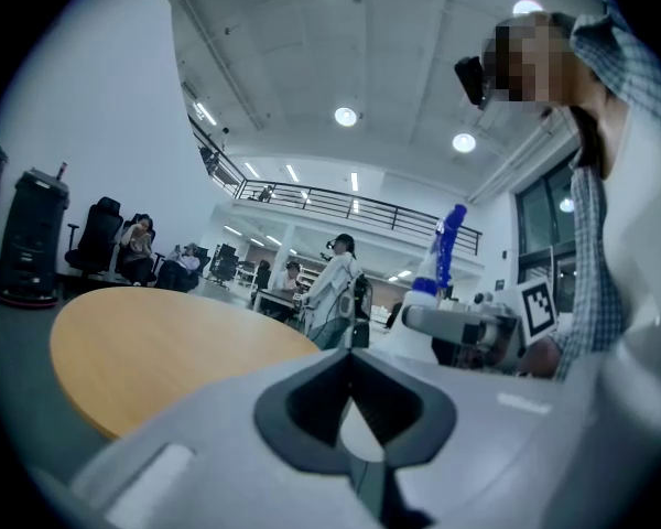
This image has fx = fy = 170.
**Question:** Distance of the spot at x=328, y=149 from the lens?
**Answer:** 5.70 metres

**Question:** In three-dimensional space, how far apart are the spot at x=422, y=127 and the spot at x=328, y=149?
**Answer:** 3.53 metres

**Question:** What's the depth to the spot at x=413, y=219?
**Answer:** 5.83 metres

